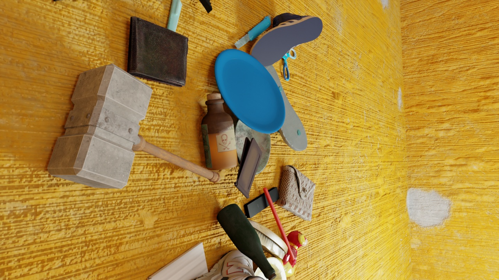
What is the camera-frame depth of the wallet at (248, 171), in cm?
78.8
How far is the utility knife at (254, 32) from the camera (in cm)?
93.4
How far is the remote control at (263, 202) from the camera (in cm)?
92.6
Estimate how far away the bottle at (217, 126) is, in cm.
74.8
